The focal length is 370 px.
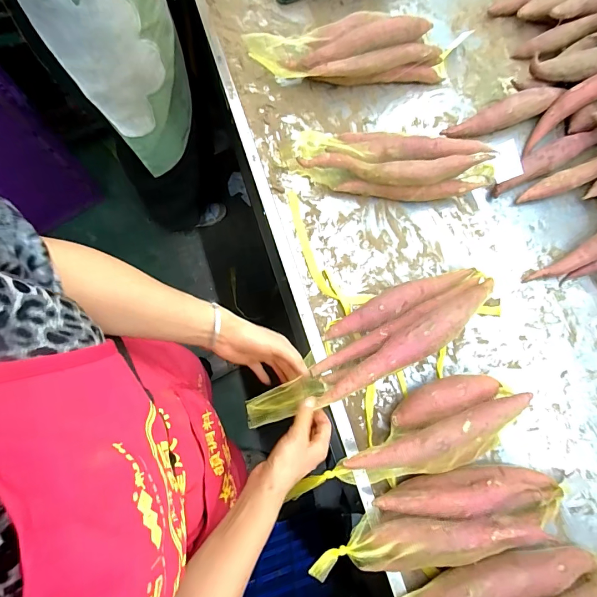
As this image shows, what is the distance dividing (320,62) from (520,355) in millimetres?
594

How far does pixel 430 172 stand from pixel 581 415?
0.460 meters

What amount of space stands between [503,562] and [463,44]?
0.892 metres

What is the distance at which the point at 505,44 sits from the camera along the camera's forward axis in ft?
2.450

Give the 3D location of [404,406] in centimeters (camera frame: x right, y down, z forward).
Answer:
(15.5, 15.9, 54.8)

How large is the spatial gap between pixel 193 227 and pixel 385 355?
1094 millimetres

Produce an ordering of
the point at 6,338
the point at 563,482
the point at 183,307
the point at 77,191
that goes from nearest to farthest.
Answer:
the point at 6,338, the point at 183,307, the point at 563,482, the point at 77,191

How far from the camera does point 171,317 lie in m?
0.441

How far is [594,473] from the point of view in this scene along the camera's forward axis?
0.581 metres

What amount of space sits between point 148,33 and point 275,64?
228 mm

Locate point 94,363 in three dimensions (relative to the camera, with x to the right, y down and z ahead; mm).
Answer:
(-144, 46, 263)

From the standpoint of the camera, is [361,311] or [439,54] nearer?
[361,311]

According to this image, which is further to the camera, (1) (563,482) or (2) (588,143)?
(2) (588,143)

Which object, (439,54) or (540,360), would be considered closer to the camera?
(540,360)

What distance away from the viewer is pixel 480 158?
613mm

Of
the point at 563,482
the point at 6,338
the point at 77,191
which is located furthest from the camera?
the point at 77,191

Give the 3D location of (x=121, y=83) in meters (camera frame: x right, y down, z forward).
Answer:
(-0.323, -0.393, 0.682)

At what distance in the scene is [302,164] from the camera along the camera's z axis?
601mm

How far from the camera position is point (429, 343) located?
0.521 meters

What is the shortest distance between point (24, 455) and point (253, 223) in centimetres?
131.5

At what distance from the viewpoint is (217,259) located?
142.9 centimetres

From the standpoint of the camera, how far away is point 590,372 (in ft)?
2.019

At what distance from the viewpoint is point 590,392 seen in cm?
60.8
